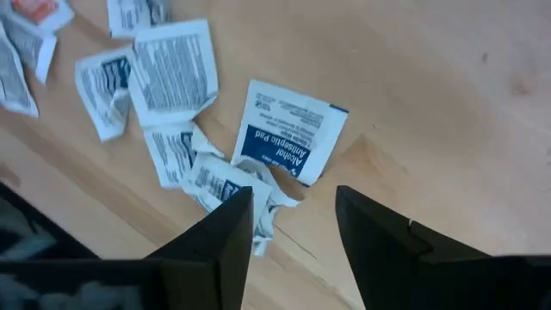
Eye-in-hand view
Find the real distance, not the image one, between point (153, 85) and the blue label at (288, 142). 7.8 centimeters
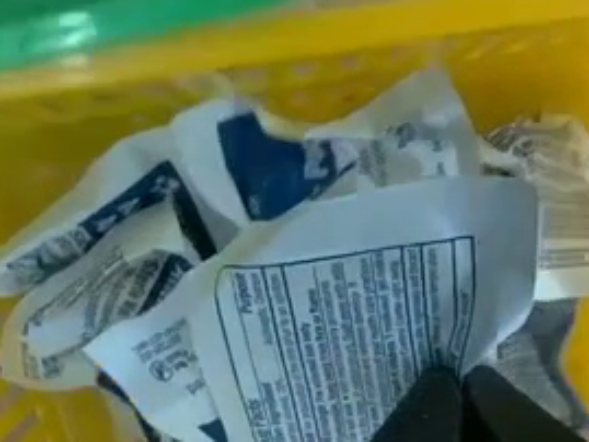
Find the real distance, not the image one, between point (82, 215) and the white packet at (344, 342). 4.8 centimeters
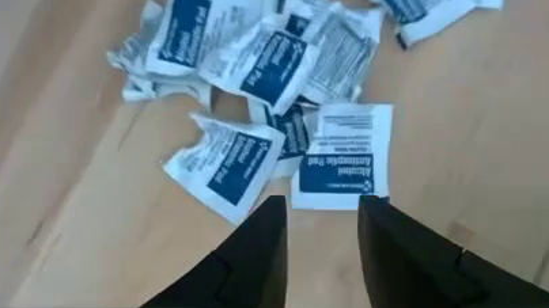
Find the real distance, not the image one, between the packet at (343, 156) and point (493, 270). 14.8 centimeters
